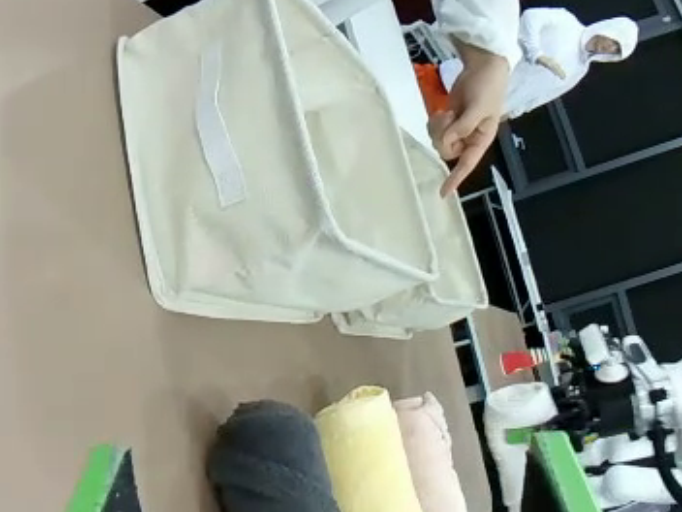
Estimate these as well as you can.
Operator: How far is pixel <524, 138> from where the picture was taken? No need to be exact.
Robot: It's 470 centimeters away.
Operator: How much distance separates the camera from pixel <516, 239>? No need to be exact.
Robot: Approximately 459 centimeters.
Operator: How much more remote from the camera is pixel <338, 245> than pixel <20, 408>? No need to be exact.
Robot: Roughly 12 centimeters.
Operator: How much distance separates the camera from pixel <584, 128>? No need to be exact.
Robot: 459 centimeters or so.
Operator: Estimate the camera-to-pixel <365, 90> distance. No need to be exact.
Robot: 71 centimeters.
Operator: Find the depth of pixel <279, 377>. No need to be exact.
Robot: 59 centimeters from the camera.
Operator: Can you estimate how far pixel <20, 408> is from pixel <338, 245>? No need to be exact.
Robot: My estimate is 22 centimeters.
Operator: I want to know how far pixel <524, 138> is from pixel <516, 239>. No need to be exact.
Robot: roughly 71 centimeters
